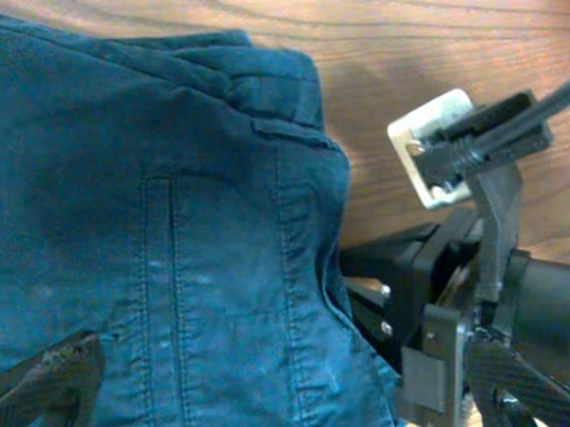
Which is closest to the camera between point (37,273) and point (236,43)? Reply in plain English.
Between point (236,43) and point (37,273), the nearer to the camera turns out to be point (37,273).

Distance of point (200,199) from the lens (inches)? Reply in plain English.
The photo places point (200,199) at a depth of 8.7 in.

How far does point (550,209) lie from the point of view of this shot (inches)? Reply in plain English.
From where the picture was taken, point (550,209) is about 12.4 in away.

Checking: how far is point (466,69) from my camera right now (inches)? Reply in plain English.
The photo places point (466,69) at a depth of 12.4 in.

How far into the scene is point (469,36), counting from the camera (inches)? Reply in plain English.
The camera sees point (469,36) at a depth of 12.7 in.

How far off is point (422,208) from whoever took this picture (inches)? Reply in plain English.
Along the camera's viewing axis, point (422,208) is 10.9 in out.

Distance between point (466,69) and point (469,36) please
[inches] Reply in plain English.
The vector from point (466,69) to point (469,36) has a length of 1.3 in.

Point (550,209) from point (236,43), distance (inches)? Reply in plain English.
Measured point to point, point (550,209) and point (236,43) are 11.0 in apart.

